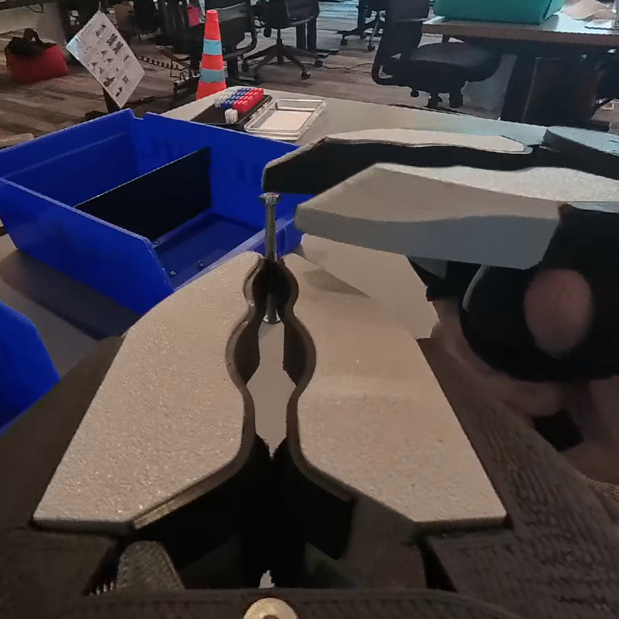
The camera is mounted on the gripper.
quick q: the surface at (108,45) under 100 centimeters from the cam?

No

Is the black divider at (134,193) out past 32 centimeters from the camera?

Yes

Check if the surface at (334,335) is closer to camera than the thin silver metal screw at (270,257).

Yes

